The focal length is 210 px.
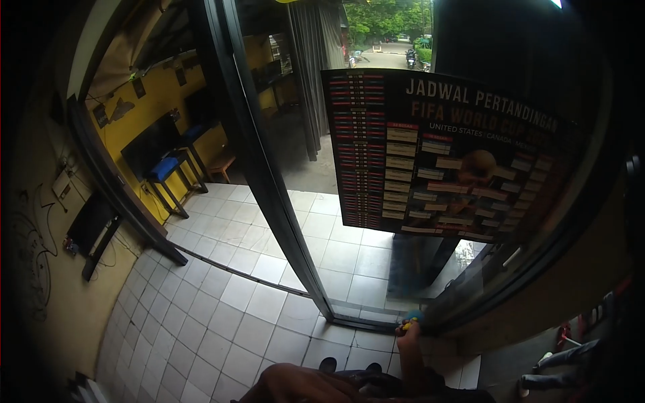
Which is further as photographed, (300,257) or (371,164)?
(300,257)

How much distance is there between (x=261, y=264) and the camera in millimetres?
1872

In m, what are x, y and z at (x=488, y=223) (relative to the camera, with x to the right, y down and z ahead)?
(0.345, 0.033, 0.336)

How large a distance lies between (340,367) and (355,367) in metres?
0.11

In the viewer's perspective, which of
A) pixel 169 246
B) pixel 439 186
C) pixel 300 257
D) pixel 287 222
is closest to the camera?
pixel 439 186

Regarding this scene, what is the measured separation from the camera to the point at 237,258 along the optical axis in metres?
1.92

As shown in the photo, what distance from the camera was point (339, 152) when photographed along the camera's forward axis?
33.3 centimetres

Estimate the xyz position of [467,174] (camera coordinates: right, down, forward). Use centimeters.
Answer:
(23.8, -5.7, 28.4)

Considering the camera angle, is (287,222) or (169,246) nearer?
(287,222)

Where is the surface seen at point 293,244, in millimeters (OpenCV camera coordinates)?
(-96, 108, 599)

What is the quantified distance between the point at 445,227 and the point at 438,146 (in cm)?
20.2

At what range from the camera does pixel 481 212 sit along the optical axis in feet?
1.07

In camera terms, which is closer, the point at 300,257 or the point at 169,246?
the point at 300,257

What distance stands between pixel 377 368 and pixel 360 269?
33.62 inches

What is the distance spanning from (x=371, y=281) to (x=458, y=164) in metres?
1.52

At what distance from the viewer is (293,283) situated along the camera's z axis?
1.71 metres

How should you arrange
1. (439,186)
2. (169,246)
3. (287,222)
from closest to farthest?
(439,186) → (287,222) → (169,246)

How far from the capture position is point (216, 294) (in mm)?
1613

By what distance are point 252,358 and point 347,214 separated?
147.7cm

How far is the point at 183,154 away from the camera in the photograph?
246.4 cm

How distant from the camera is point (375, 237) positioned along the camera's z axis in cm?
198.5

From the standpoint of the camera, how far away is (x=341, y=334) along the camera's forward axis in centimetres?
130.0

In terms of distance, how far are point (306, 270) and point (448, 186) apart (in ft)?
1.85
